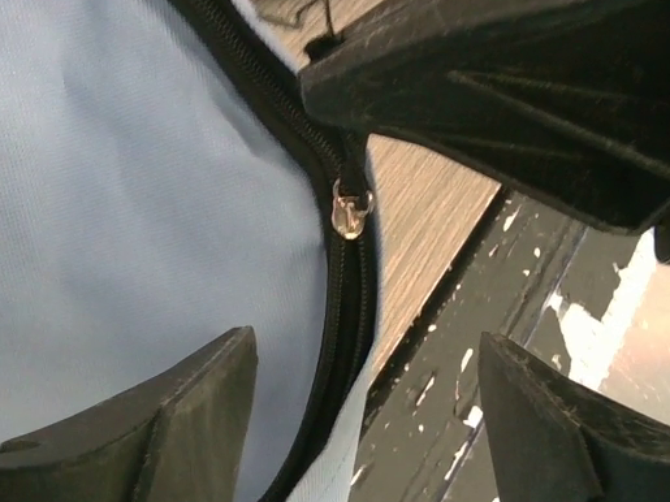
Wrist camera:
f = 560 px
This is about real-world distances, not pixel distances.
Prompt: How far is the point at (211, 78) from the point at (180, 496)? A rough figure will do.
Response: 12 cm

Prompt: closer one? the point at (215, 386) / the point at (537, 31)
Response: The point at (537, 31)

Prompt: Work out how far the point at (211, 78) is from the camera's viewpoint. A rough figure will do.
Response: 17 cm

Prompt: Which is the far one, the point at (204, 262) or the point at (622, 77)?
Response: The point at (204, 262)

Prompt: Does the camera see the point at (180, 496) at a greater distance than the point at (642, 215)? (Y/N)
Response: N

Prompt: Between the point at (204, 262) and the point at (215, 386), what's the distance? A rough figure will do.
Response: 7 cm

